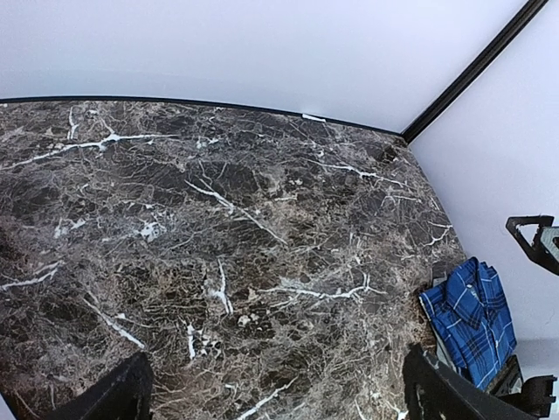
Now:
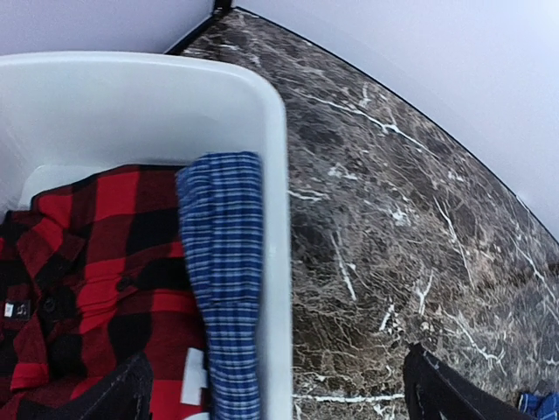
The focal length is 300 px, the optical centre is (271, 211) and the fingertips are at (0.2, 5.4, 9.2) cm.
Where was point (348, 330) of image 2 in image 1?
[156, 379]
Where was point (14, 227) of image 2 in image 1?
out of view
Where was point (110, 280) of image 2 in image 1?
out of view
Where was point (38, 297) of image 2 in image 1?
out of view
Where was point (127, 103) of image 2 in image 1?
out of view
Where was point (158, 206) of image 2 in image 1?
out of view
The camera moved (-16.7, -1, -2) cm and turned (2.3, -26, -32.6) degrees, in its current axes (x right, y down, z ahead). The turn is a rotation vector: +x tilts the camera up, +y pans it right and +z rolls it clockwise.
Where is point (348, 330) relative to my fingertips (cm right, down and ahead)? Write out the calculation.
Match in image 1: (156, 379)
Lens distortion: too large to triangulate
Depth by eye ~ 32.6 cm
Right of the camera ~ 8.9 cm
Down from the camera ~ 14.0 cm
Offset = (right, down, depth) - fingertips = (8.9, 14.0, 32.6) - (0.2, 5.4, 9.2) = (8.7, 8.6, 23.4) cm
Between the fingers? no
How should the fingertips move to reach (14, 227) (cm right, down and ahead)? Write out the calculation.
Match in image 1: out of view, so can't triangulate
Depth by eye ~ 19.4 cm
Right of the camera ~ -22.5 cm
Down from the camera ~ 1.5 cm
Offset = (right, down, depth) - fingertips = (-22.5, 1.5, 19.4) - (0.2, 5.4, 9.2) = (-22.7, -3.9, 10.2) cm
Between the fingers? no
